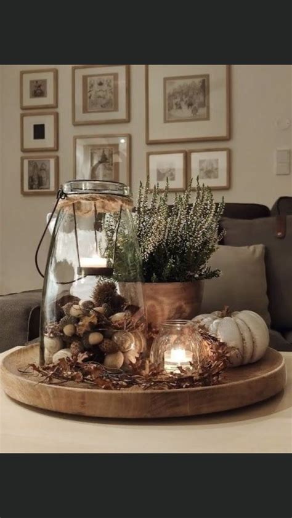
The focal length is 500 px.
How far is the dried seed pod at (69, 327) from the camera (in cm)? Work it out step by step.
Edge pixels: (67, 315), (67, 337)
Physical size ≈ 3.1 cm
Size in pixels = 337 − 315 = 22 px
Depth = focal length × physical size / size in pixels = 500 × 3.1 / 22 = 70.5 cm
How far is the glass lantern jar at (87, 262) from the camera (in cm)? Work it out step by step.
Edge pixels: (98, 180), (98, 362)
Physical size ≈ 27.3 cm
Size in pixels = 362 − 180 = 182 px
Depth = focal length × physical size / size in pixels = 500 × 27.3 / 182 = 75.0 cm
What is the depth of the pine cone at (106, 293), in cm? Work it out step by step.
Edge pixels: (104, 280), (104, 304)
Physical size ≈ 3.5 cm
Size in pixels = 304 − 280 = 24 px
Depth = focal length × physical size / size in pixels = 500 × 3.5 / 24 = 72.9 cm
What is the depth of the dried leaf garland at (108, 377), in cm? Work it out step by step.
Edge pixels: (19, 371), (227, 347)
Physical size ≈ 28.4 cm
Size in pixels = √((227 − 19)² + (371 − 347)²) = 209 px
Depth = focal length × physical size / size in pixels = 500 × 28.4 / 209 = 67.9 cm
